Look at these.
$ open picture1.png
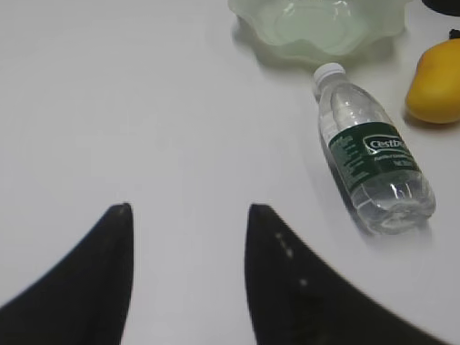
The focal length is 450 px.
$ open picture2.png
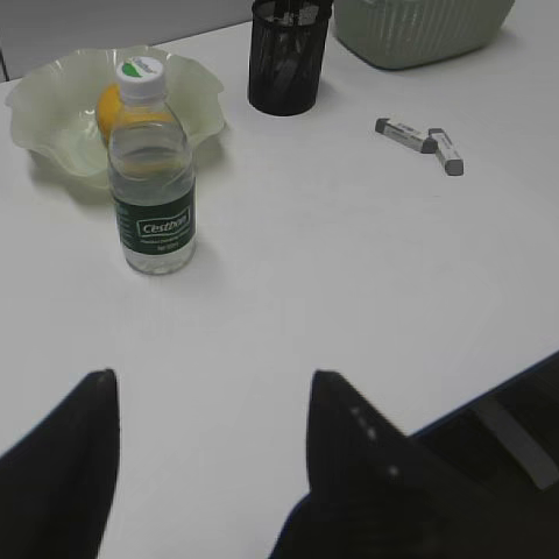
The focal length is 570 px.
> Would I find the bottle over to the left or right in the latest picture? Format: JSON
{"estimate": "left"}
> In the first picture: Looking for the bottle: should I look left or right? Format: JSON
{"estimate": "right"}
